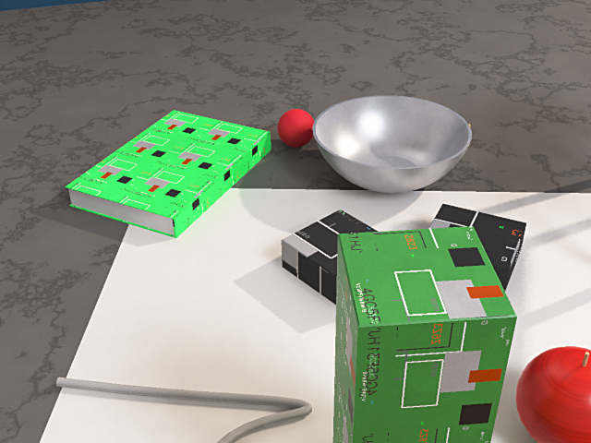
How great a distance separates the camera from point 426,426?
35.1cm

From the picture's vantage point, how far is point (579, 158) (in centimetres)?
80.3

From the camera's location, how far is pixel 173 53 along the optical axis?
1072 millimetres

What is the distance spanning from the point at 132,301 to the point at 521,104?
558mm

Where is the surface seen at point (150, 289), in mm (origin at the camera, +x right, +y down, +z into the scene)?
(-125, 58, 629)

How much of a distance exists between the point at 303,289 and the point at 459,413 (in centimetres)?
28.9

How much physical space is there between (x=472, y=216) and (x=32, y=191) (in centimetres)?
44.6

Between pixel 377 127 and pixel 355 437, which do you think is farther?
pixel 377 127

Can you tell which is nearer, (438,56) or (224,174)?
(224,174)

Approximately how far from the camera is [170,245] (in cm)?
68.0

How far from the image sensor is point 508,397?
0.524 m

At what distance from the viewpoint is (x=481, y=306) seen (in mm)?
319

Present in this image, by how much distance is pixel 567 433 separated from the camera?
0.448 meters

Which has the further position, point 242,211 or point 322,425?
point 242,211

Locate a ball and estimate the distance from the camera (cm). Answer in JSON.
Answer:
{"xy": [295, 127], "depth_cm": 80.4}

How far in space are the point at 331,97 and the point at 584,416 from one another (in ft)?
1.918

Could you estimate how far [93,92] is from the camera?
962 mm

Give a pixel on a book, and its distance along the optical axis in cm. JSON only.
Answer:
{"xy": [170, 173], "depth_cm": 74.4}

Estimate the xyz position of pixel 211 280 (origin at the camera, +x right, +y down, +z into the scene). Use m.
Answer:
(-0.074, 0.051, 0.638)
